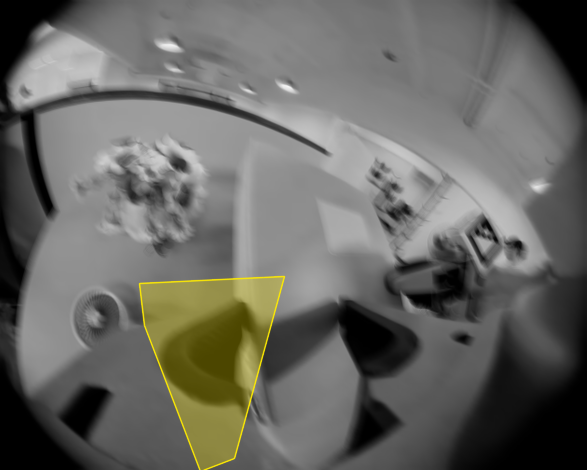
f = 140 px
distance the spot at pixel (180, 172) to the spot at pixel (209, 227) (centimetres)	15.9
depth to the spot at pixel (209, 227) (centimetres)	29.6
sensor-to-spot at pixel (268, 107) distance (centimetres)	519.8
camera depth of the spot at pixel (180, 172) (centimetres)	15.7
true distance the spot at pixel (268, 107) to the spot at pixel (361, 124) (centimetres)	503.5
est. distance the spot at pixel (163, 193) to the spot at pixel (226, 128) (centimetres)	40.5
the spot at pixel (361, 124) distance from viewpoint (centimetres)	273.9
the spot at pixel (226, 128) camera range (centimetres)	38.8
